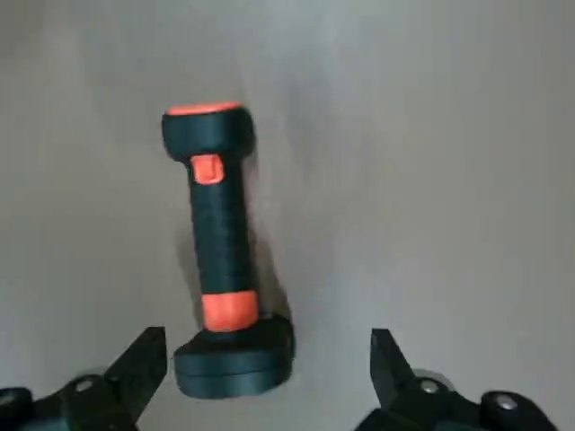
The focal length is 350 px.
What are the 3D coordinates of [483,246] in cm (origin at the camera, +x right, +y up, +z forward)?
(14.8, -2.0, 26.3)

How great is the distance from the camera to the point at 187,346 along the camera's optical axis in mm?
213

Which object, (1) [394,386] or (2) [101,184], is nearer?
(1) [394,386]

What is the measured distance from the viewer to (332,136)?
243 millimetres

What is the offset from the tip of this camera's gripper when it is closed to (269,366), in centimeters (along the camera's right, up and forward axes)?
(-0.3, -3.7, 5.2)

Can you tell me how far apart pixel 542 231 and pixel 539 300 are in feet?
0.187

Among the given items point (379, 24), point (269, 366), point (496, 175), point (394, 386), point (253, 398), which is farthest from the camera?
point (253, 398)

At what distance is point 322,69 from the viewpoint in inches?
9.23

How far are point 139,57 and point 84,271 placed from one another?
160 millimetres

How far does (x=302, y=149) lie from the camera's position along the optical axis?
24.5 centimetres

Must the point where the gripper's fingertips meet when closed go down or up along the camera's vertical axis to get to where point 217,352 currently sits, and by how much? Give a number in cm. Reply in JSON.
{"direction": "down", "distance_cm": 2.6}

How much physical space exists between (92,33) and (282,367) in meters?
0.249

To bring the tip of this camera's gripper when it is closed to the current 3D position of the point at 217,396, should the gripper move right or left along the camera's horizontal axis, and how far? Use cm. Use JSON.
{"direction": "left", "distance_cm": 3.3}

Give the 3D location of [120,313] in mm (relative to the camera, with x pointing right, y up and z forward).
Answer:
(-130, -72, 269)

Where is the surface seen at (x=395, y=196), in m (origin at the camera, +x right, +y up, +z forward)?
(0.078, 0.018, 0.253)

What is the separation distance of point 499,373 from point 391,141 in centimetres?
21.4

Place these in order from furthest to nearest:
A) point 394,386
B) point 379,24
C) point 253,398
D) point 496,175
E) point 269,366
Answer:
point 253,398, point 496,175, point 379,24, point 269,366, point 394,386

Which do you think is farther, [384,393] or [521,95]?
[521,95]

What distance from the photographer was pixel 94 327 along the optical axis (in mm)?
271

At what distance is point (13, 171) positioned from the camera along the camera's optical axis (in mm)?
245

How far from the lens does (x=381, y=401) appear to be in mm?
119

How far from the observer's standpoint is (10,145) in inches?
9.48

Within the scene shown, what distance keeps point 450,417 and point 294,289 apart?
0.600ft

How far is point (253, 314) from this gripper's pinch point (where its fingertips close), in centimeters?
7.8

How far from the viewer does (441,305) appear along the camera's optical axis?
272 millimetres

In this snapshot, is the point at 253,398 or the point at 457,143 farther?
the point at 253,398

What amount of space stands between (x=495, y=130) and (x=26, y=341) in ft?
1.274
